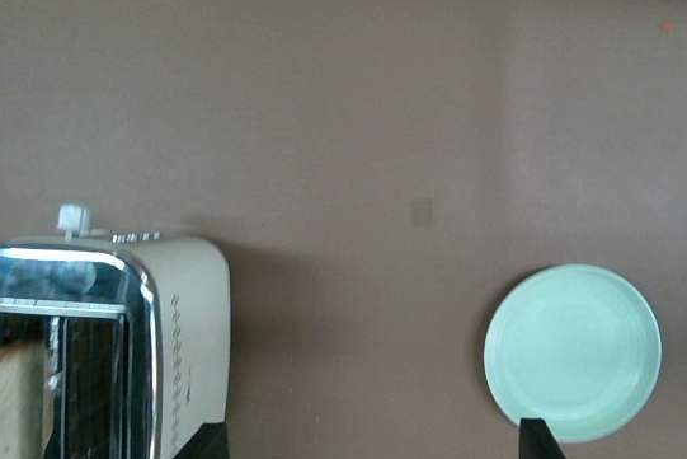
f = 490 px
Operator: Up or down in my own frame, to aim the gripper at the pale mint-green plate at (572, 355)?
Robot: down
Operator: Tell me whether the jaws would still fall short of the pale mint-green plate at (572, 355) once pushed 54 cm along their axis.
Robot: no
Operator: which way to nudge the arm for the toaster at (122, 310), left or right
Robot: left
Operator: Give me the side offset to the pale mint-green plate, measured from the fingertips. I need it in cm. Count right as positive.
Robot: 19.6
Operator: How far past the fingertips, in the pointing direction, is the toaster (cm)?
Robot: 20.7
